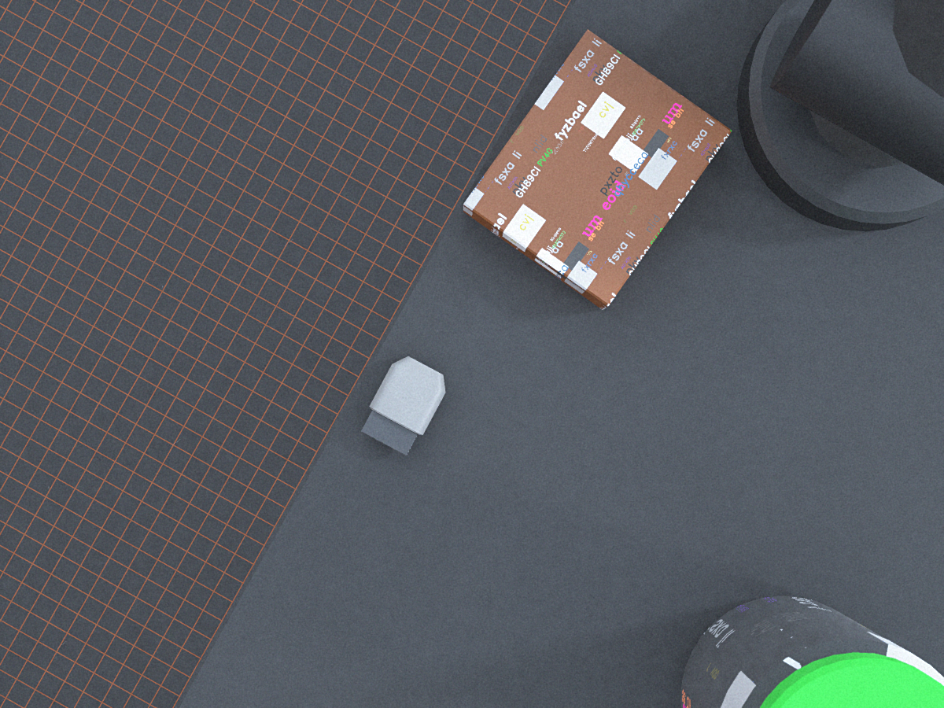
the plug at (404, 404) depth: 0.62 m
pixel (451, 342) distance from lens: 0.63 m
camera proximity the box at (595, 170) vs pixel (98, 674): The box at (595, 170)
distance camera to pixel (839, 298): 0.64 m
